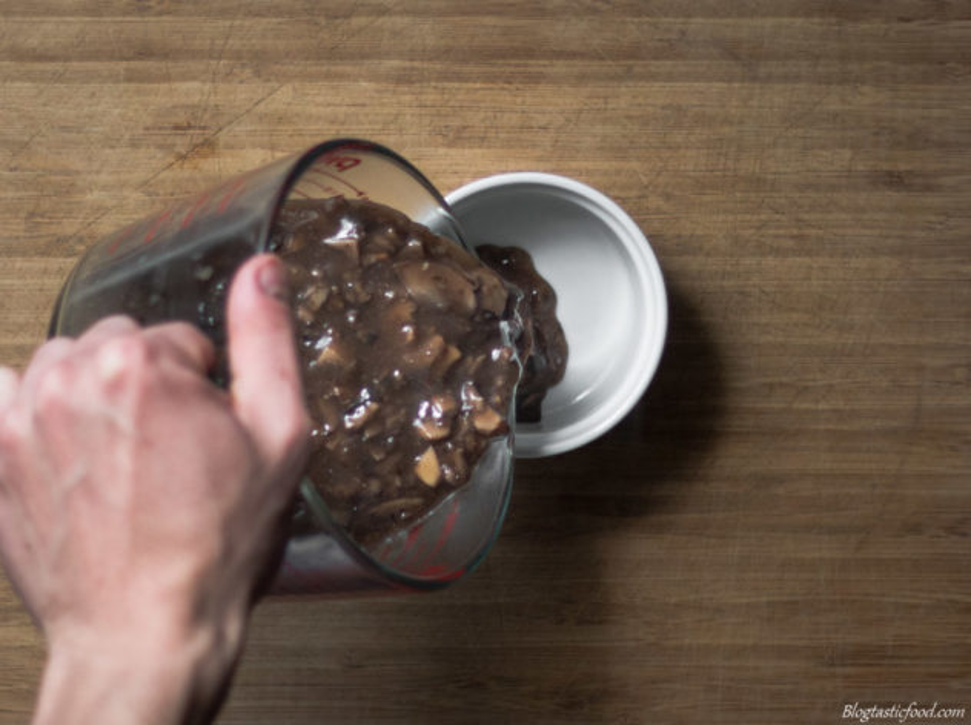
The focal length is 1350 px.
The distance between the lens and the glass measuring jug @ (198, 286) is 40.0 cm.
